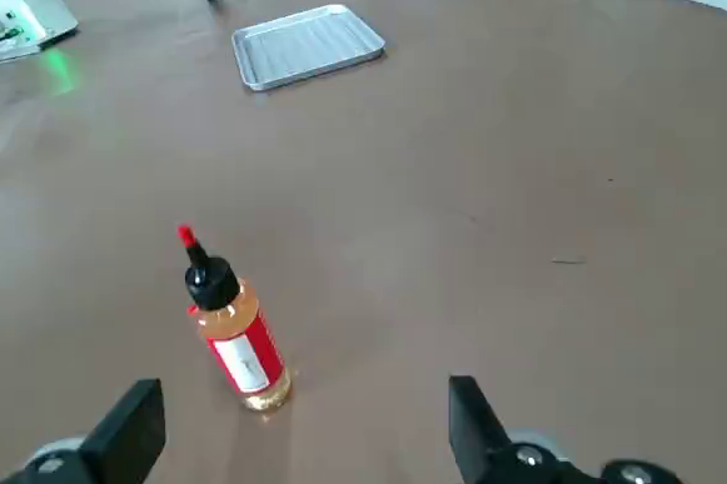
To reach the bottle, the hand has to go left.
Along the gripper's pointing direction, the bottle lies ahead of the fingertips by 7.6 centimetres.
